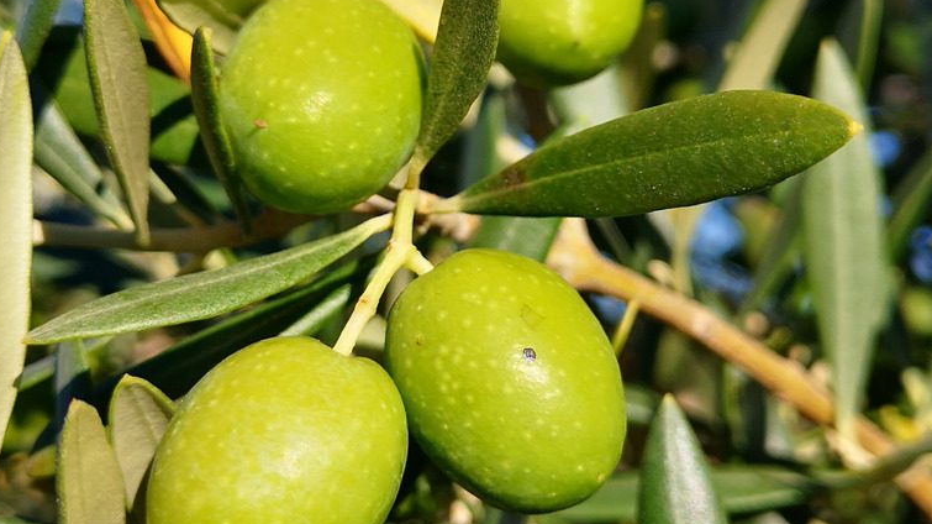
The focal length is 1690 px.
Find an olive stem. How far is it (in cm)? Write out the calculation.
Pixel: (388, 263)
Edges: (346, 357), (421, 167)
Size in the image = sqrt((421 - 346)**2 + (357 - 167)**2) = 204 px
Actual size ~ 1.8 cm
Distance = focal length * actual size / size in the image = 1690 * 1.8 / 204 = 14.9 cm
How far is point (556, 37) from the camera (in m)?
0.166
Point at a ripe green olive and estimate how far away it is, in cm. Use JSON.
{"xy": [275, 476], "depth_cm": 12.8}
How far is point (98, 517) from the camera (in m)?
0.142
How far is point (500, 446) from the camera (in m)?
0.135
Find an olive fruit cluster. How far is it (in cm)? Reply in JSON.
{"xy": [352, 417], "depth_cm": 13.2}
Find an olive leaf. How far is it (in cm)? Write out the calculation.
Pixel: (668, 155)
Edges: (458, 199), (849, 120)
Size in the image = sqrt((849 - 458)**2 + (199 - 120)**2) = 399 px
Actual size ~ 3.1 cm
Distance = focal length * actual size / size in the image = 1690 * 3.1 / 399 = 13.1 cm
